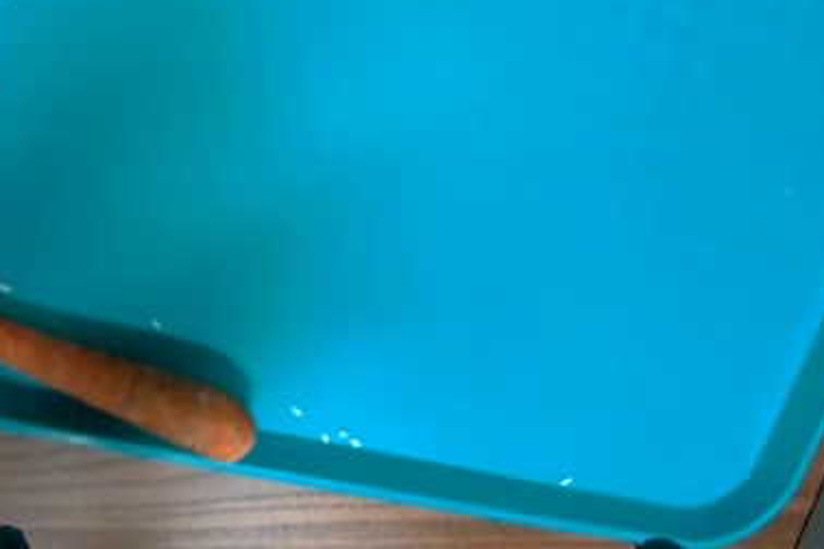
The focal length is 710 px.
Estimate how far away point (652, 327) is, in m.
0.33
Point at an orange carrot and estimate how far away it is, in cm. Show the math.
Pixel: (153, 399)
Endpoints: (89, 404), (109, 353)
Span in pixels = √((109 − 89)² + (404 − 353)²) = 55 px
Real span ≈ 2.1 cm
Depth = focal length × real span ÷ span in pixels = 710 × 2.1 ÷ 55 = 27.1 cm
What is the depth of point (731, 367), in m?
0.34
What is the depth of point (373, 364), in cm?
31.0
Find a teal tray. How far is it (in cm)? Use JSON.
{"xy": [478, 181], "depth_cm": 29.4}
